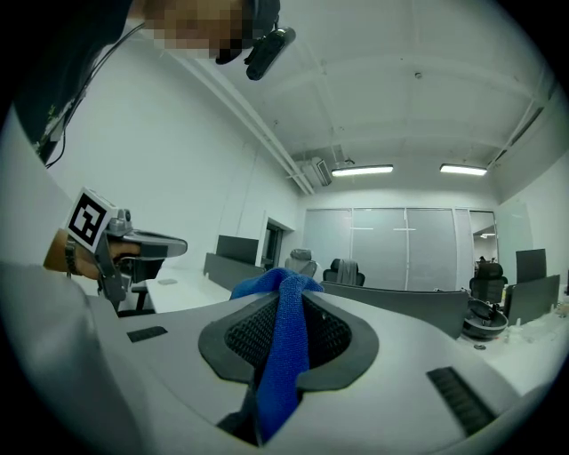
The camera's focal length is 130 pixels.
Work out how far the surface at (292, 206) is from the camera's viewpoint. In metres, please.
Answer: 3.33 m
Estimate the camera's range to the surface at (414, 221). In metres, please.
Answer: 2.16 m
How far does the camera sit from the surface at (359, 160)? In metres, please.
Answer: 2.90 m
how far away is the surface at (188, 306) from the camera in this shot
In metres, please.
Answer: 0.56 m
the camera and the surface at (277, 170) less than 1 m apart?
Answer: no
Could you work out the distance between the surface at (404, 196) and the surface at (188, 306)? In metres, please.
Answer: 3.68 m
